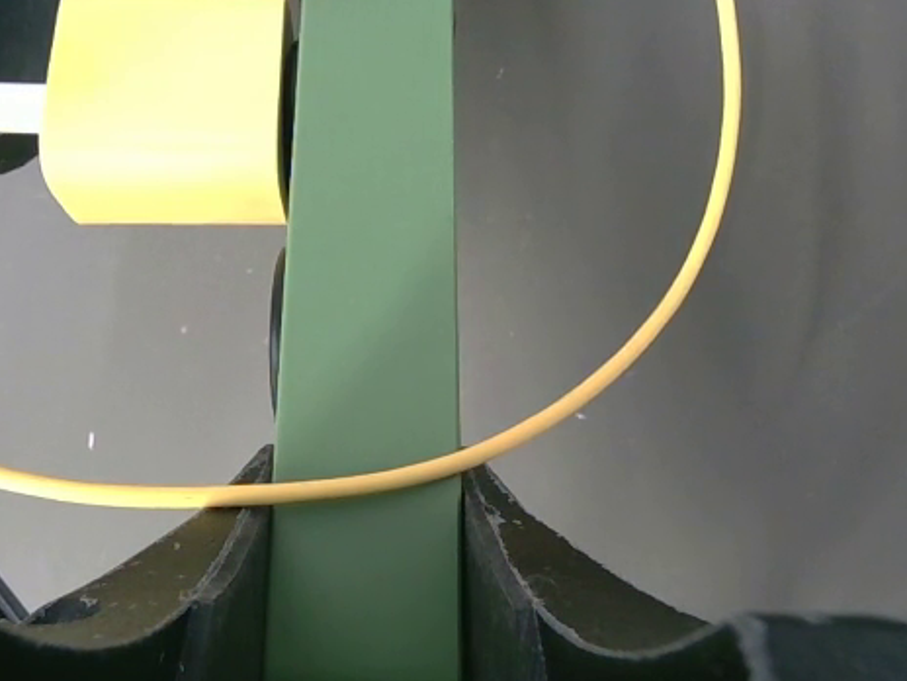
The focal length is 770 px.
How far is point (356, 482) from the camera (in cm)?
11.4
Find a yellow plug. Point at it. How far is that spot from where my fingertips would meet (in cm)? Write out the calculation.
Where the fingertips would meet: pixel (371, 464), depth ≈ 14.9 cm
Yellow plug: pixel (163, 110), depth ≈ 14.1 cm
Forward = object depth - fingertip depth = 14.1 - 14.9 = -0.8 cm
Right of the fingertips ≈ -3.8 cm
Down from the fingertips ≈ -6.6 cm
Total distance = √(forward² + right² + down²) = √((-0.8)² + (-3.8)² + (-6.6)²) = 7.7 cm
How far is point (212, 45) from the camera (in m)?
0.144
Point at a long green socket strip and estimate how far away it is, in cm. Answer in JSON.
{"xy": [362, 636], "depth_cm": 11.0}
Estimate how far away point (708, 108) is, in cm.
17.7
